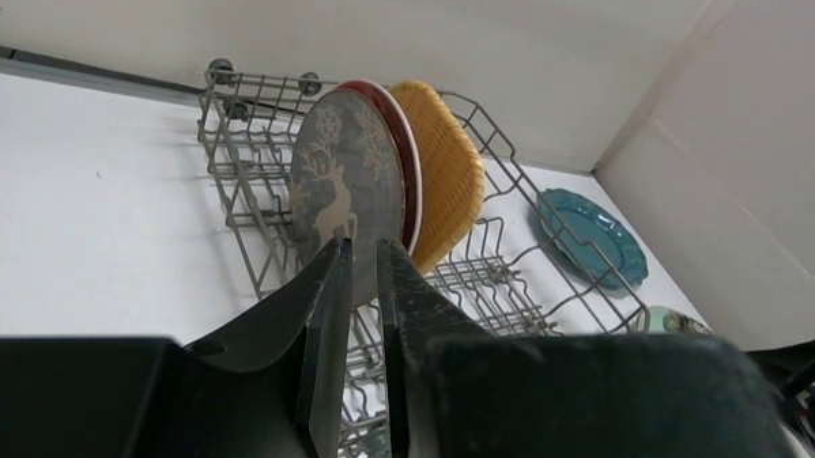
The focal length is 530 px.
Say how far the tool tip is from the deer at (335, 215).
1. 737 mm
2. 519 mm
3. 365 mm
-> 3.
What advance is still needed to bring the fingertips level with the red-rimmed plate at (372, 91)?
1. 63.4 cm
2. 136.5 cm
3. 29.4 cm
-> 3.
